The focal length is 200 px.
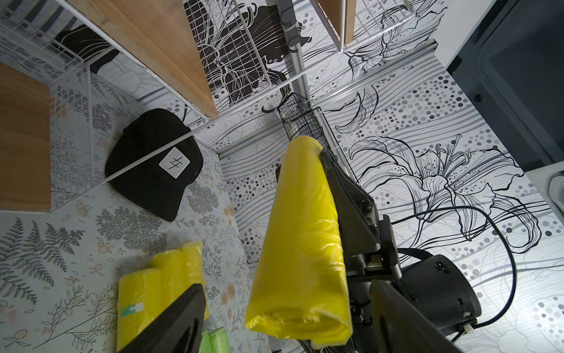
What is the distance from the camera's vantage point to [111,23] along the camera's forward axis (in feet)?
0.384

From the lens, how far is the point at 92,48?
38.7 centimetres

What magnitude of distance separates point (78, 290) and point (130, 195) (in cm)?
14.4

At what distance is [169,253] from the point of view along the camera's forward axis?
349 mm

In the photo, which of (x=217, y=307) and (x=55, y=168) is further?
(x=217, y=307)

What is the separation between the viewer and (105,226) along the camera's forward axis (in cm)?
30.9

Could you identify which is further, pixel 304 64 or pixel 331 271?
pixel 304 64

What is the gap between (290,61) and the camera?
23.14 inches

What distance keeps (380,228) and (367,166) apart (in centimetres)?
59.6

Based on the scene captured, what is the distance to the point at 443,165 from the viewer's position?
26.10 inches

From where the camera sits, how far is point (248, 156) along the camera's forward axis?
2.786 feet

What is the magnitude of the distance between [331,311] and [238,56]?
0.590 m

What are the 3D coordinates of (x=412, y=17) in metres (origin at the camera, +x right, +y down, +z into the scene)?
(0.372, -0.440, 0.583)

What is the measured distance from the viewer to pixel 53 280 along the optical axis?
233mm

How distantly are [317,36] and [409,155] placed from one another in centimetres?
47.6

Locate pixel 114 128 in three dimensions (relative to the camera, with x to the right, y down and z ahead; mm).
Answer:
(-338, -90, 391)

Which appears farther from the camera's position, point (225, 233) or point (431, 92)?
point (431, 92)
